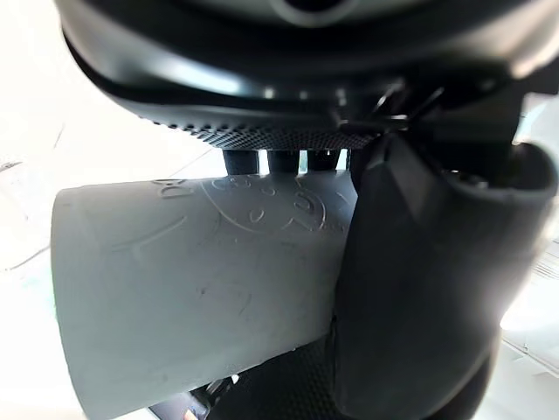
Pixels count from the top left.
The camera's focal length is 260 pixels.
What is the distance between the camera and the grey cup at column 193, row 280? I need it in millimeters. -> 69
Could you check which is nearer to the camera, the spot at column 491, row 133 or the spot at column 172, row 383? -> spot at column 491, row 133
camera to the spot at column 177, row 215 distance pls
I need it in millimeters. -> 76
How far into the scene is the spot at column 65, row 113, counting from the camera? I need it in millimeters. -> 686
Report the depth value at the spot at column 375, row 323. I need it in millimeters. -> 61
